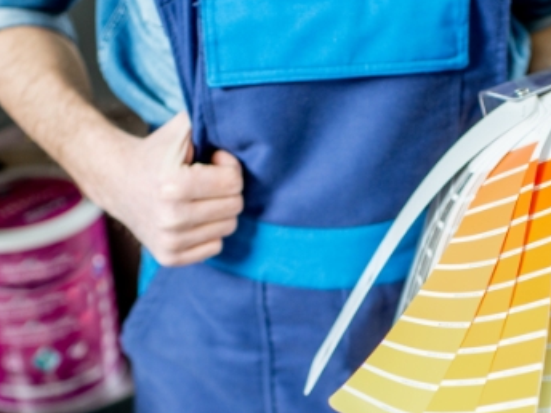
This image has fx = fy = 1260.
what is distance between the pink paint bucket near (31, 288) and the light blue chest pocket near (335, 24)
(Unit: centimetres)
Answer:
~49.4 cm
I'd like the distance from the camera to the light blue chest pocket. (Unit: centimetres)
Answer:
It's 97.1 cm away.
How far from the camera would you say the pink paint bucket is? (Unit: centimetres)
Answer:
It's about 129.9 cm away.
